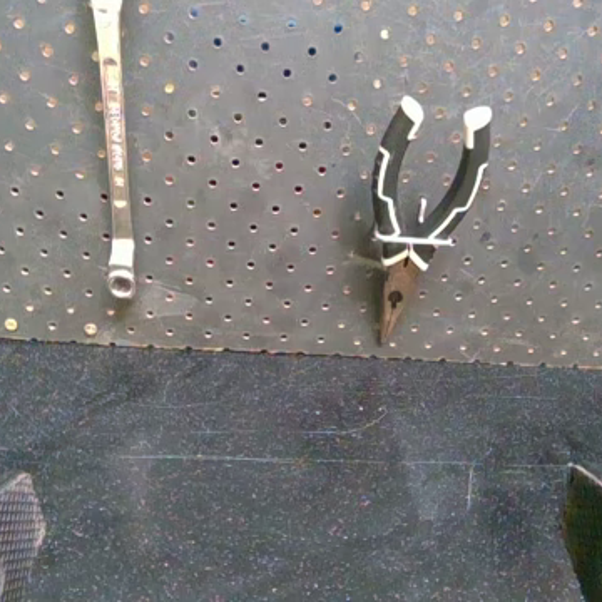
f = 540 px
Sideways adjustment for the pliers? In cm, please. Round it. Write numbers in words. five centimetres right
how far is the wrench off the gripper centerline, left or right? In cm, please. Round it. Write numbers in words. eleven centimetres left
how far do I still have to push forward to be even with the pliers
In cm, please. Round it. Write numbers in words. twenty-three centimetres
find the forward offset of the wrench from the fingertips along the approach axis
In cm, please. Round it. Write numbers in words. twenty-four centimetres
